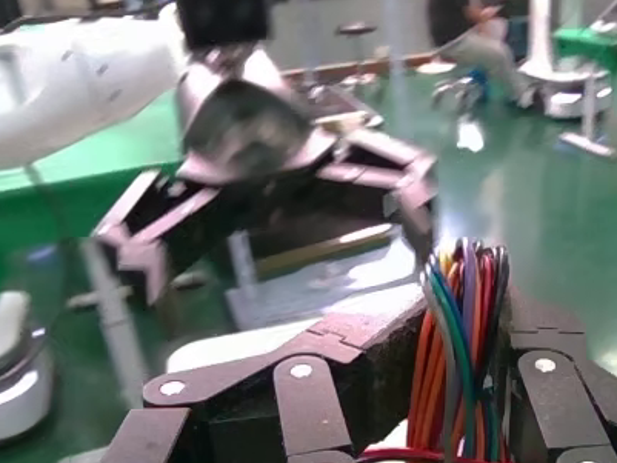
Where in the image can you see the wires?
(459, 354)

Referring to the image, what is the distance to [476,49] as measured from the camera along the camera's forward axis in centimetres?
391.4

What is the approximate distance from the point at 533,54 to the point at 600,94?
0.462 metres

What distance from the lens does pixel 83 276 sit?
10.239ft

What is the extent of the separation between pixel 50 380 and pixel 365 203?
2.074m

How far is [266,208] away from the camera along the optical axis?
354 mm

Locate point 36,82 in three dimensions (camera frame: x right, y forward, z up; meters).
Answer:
(-0.213, 0.592, 0.119)

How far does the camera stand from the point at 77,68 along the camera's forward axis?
58.7 centimetres

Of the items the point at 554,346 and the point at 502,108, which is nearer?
the point at 554,346

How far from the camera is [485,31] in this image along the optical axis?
12.791 feet

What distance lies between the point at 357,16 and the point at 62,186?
3.414 metres

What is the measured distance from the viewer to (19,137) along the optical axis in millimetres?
605

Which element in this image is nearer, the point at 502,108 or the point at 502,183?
the point at 502,183

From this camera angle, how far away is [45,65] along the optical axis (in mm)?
589

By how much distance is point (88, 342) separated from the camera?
2.550 m

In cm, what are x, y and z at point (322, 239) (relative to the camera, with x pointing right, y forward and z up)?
(4.9, 202.0, -2.4)

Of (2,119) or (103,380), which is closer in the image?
(2,119)

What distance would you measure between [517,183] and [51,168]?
2242mm
